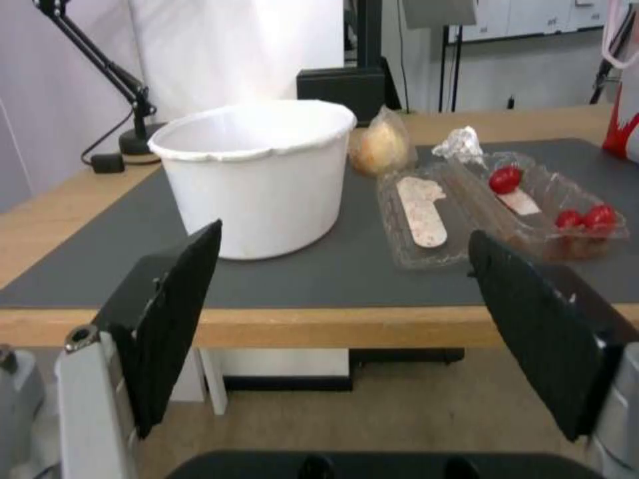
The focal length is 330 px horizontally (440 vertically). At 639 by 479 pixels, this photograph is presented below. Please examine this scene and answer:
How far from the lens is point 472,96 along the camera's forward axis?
3.135 metres

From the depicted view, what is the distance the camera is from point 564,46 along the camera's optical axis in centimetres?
295.1

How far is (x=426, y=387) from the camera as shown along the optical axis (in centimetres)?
132.0

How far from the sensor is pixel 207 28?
84.3 centimetres

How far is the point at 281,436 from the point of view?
1.198 meters

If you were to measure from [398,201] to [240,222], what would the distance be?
0.207 metres

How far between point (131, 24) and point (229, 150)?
61.3 cm

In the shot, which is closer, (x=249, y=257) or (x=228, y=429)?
(x=249, y=257)

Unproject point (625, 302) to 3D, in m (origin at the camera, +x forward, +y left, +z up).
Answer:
(0.261, -0.249, -0.037)

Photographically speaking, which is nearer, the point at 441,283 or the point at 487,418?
the point at 441,283

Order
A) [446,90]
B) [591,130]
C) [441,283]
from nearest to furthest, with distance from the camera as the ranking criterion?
[441,283] < [591,130] < [446,90]

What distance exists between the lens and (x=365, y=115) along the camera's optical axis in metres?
0.757

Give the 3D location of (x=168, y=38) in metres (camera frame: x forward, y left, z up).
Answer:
(0.860, 0.405, 0.408)

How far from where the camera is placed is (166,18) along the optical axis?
84.4cm

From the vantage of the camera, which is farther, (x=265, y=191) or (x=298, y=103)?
(x=298, y=103)

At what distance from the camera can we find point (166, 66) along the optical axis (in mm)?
884

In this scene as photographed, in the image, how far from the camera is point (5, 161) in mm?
899

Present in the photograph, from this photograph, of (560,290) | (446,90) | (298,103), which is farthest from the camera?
(446,90)

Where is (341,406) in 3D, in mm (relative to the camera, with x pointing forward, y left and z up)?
(1278, -89, -490)

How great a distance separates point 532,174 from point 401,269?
21.9 cm

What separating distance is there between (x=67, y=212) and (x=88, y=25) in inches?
22.82

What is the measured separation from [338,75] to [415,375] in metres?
1.018

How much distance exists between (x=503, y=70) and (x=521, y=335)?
142.33 inches
